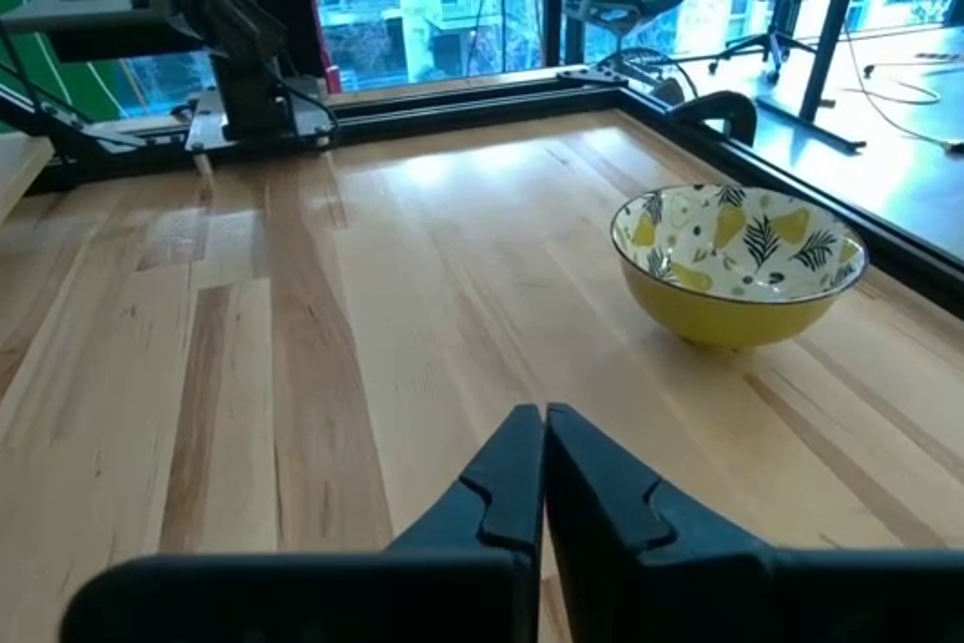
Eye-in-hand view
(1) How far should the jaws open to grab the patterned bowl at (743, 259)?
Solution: 11.0 centimeters
